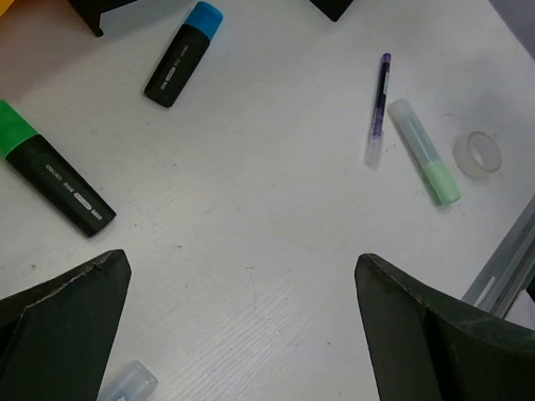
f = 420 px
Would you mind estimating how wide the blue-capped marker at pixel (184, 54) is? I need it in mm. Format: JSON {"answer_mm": 25}
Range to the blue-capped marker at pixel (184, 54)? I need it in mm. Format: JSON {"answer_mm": 335}
